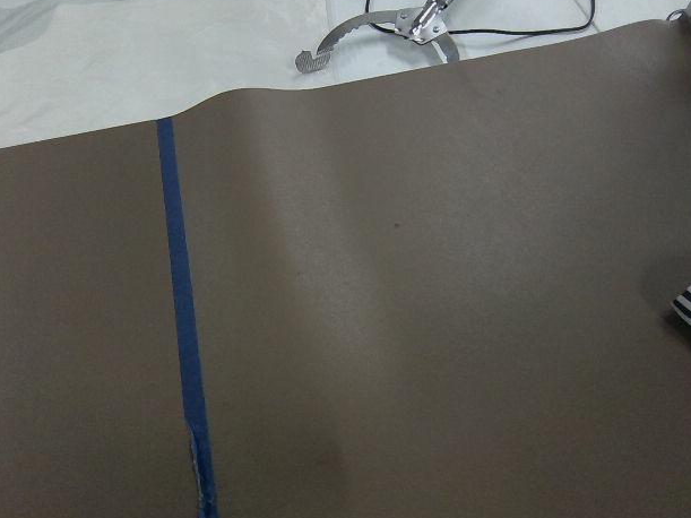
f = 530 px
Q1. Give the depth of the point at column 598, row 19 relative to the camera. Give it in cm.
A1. 53.5

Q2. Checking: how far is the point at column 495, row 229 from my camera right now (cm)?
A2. 29.3

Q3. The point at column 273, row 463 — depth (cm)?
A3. 23.5

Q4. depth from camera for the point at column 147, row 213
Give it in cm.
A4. 30.1

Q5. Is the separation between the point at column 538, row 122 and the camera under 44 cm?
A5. yep

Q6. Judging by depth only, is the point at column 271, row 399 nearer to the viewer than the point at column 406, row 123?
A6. yep

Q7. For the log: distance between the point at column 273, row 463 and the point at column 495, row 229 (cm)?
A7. 16.9

